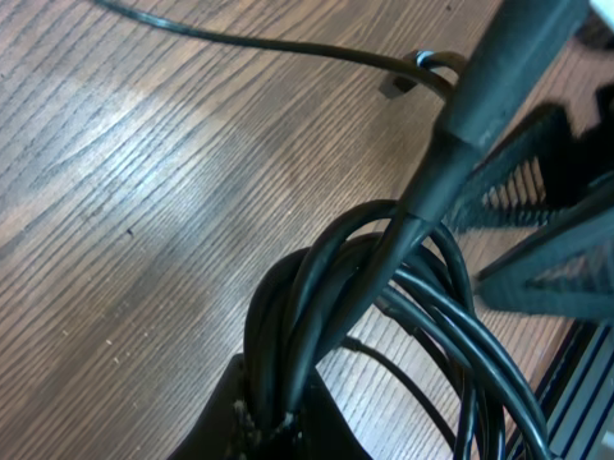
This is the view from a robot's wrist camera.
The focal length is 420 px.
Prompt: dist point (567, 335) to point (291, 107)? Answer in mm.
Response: 295 millimetres.

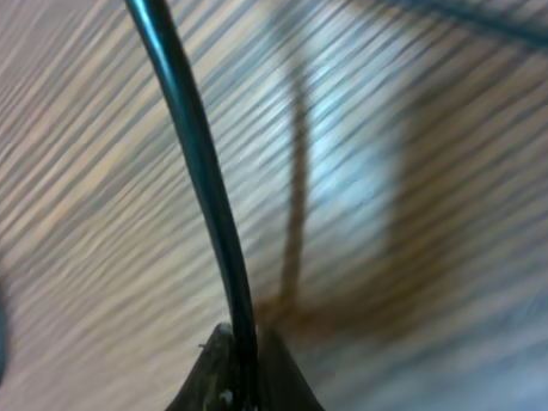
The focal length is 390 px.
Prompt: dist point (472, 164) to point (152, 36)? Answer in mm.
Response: 68 millimetres.

